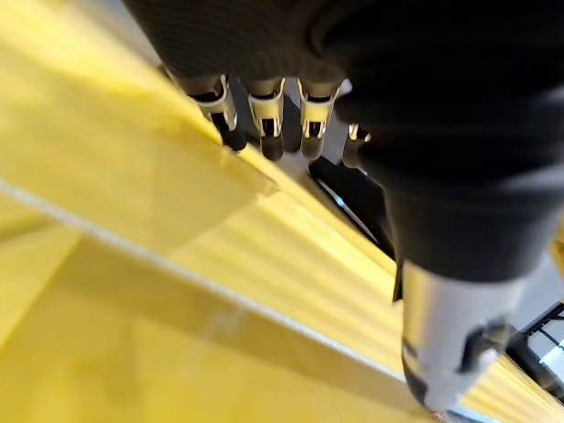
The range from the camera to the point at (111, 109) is 8.8 centimetres.
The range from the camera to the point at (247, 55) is 7.8 centimetres.
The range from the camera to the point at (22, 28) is 8.5 centimetres.
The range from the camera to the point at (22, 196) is 6.6 centimetres.
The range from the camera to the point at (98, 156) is 7.9 centimetres.
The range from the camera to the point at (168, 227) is 8.6 centimetres.
